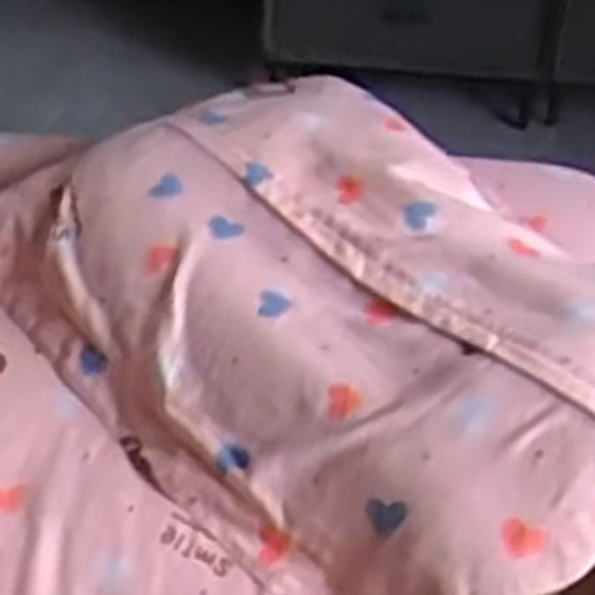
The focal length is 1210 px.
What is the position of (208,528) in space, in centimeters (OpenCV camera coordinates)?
(-7.3, 18.9, 98.1)

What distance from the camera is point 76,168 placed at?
118.8 centimetres

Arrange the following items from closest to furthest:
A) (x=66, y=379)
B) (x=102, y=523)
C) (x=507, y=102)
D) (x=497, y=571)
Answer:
(x=497, y=571) < (x=102, y=523) < (x=66, y=379) < (x=507, y=102)

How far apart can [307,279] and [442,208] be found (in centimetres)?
15.0

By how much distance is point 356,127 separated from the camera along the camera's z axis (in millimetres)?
1265

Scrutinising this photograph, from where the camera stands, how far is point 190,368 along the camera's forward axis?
3.429 feet

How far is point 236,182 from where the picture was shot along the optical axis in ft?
3.82

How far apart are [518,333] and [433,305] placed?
8.1 cm

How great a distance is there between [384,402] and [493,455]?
10.6cm

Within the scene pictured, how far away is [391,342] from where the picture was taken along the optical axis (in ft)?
3.38

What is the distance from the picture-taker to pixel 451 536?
0.90m

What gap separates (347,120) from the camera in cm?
127.2

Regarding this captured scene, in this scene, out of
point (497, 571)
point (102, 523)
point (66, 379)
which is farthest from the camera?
point (66, 379)

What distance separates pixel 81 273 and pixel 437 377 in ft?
1.15

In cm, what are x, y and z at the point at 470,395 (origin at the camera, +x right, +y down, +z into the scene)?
(13.8, 7.8, 96.7)

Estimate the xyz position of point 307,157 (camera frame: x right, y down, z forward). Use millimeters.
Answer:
(10, -140, 1215)

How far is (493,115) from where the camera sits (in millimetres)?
2190

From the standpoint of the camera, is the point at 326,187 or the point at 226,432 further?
the point at 326,187

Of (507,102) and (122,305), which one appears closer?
(122,305)

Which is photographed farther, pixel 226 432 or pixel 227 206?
pixel 227 206

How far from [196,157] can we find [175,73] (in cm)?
143.5

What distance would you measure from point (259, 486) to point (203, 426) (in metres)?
0.07

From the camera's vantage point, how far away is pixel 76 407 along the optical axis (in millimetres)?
1068
